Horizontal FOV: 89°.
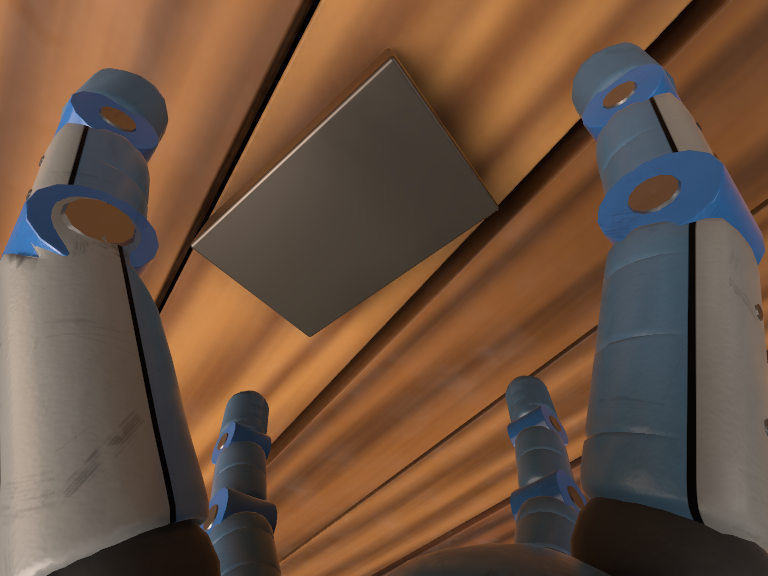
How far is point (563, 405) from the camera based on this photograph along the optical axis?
1.185 ft

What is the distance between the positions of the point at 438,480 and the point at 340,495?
10.9 cm

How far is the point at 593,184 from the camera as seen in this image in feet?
0.75

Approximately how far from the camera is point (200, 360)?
0.31 metres

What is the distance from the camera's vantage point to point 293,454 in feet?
1.26

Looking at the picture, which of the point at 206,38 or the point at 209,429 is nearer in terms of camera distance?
the point at 206,38

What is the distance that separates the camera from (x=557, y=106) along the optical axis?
0.21 metres

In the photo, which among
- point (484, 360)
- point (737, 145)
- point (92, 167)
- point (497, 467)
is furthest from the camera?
point (497, 467)

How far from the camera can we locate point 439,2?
0.589ft

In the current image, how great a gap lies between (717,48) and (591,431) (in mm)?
235

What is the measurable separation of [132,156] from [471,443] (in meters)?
0.39

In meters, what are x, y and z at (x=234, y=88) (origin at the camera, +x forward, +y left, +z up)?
(0.193, 0.073, 0.098)

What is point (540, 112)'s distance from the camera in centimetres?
20.9

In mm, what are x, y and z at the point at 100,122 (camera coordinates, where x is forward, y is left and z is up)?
(77, 55, 32)

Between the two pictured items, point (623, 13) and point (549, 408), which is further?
point (623, 13)

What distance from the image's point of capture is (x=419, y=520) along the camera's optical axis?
0.49 metres

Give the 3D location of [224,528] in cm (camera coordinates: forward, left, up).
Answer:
(11.0, 4.5, -6.7)

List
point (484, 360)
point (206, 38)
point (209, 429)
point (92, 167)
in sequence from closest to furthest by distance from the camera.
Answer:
point (92, 167), point (206, 38), point (484, 360), point (209, 429)

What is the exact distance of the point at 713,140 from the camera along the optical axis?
0.710 feet

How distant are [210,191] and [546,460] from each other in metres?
0.21

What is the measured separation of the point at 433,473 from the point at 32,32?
452 mm

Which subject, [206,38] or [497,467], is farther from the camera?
[497,467]

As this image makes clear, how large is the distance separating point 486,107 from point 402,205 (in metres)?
0.07
